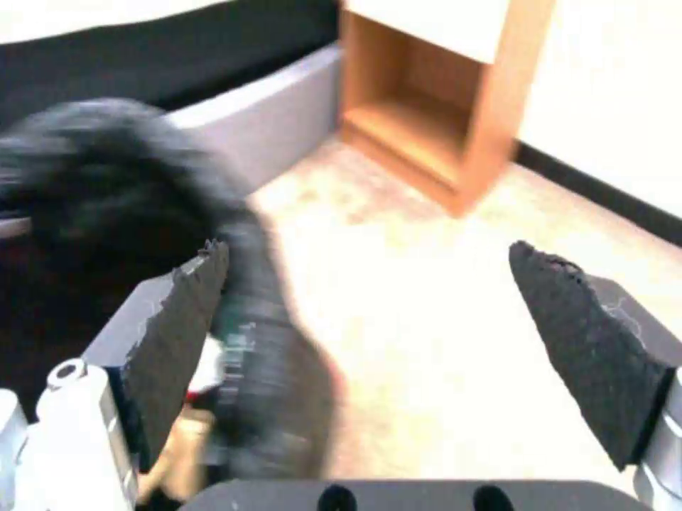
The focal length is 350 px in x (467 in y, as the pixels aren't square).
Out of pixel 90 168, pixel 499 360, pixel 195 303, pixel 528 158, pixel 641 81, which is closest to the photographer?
pixel 195 303

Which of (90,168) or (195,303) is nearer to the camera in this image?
(195,303)

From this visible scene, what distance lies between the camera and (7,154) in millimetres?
229

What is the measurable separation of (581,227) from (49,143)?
1000 mm

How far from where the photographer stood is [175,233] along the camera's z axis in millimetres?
302

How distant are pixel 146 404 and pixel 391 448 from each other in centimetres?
48.5

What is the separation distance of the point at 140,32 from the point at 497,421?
2.541 ft

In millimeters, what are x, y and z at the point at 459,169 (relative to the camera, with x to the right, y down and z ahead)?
(290, -162, 845)

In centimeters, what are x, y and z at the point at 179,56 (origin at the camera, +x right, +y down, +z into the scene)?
(-31.3, -29.4, 66.5)

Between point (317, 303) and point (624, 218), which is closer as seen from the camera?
point (317, 303)

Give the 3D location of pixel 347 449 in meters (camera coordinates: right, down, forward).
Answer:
(0.008, 0.210, 0.505)

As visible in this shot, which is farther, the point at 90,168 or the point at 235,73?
the point at 235,73

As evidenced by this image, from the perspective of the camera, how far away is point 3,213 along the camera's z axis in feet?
0.79

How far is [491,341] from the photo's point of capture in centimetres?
63.1

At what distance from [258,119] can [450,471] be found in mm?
652

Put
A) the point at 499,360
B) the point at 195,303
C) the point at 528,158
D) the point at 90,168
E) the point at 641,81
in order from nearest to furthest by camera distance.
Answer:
the point at 195,303, the point at 90,168, the point at 499,360, the point at 641,81, the point at 528,158

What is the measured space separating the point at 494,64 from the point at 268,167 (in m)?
0.53

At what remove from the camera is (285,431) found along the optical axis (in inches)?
8.09

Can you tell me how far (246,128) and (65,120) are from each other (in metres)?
0.56

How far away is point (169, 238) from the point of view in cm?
30.4

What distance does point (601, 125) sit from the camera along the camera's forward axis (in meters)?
0.84

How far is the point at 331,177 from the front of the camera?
92.0 cm

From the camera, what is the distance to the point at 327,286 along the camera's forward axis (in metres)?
0.69
